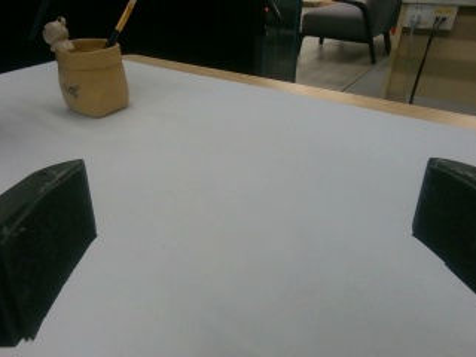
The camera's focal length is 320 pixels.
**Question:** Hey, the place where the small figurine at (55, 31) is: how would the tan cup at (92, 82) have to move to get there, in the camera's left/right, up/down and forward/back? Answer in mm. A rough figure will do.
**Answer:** 38 left, then 54 up, then 10 back

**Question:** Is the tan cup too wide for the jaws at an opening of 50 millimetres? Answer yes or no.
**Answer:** Yes

